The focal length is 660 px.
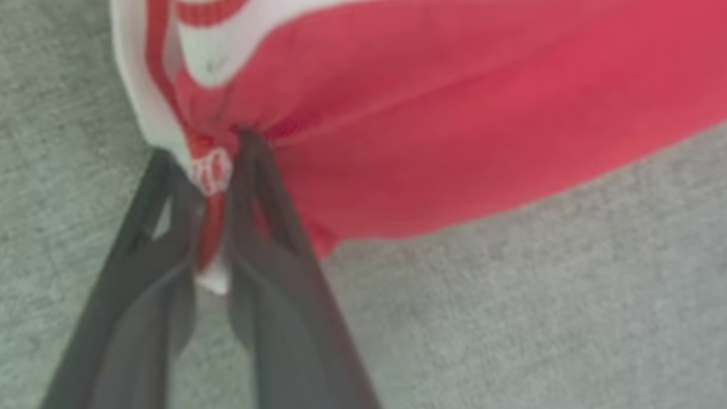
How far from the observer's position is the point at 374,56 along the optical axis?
9.5 centimetres

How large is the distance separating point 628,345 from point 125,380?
111 mm

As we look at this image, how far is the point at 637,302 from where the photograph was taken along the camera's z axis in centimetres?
14.2

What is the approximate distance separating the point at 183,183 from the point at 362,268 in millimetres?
38

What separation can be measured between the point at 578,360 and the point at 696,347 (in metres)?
0.029

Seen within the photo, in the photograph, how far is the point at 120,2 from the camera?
0.082 meters

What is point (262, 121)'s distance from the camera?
9.4cm

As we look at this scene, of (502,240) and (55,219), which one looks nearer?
(55,219)

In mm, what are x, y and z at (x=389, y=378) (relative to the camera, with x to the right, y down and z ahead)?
(4, 31, 128)

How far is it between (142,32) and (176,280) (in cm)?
3.5

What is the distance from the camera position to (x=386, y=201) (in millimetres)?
110

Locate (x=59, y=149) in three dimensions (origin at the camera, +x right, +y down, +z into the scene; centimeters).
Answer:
(-4.3, -0.7, 8.9)

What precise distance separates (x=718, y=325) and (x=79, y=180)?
13.2 cm

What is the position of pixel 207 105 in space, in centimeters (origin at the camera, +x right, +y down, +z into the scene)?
(-2.1, -1.3, 8.7)

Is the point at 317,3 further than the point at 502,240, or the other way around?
the point at 502,240

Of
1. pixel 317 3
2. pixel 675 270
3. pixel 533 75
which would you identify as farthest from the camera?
pixel 675 270

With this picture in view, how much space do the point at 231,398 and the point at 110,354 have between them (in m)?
0.054

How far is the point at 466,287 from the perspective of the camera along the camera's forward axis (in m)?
0.126

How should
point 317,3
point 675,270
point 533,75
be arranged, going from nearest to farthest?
1. point 317,3
2. point 533,75
3. point 675,270

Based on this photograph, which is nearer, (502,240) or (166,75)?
(166,75)

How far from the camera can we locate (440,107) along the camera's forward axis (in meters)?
0.105

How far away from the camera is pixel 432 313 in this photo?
0.411 feet

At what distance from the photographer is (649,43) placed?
11.3 cm
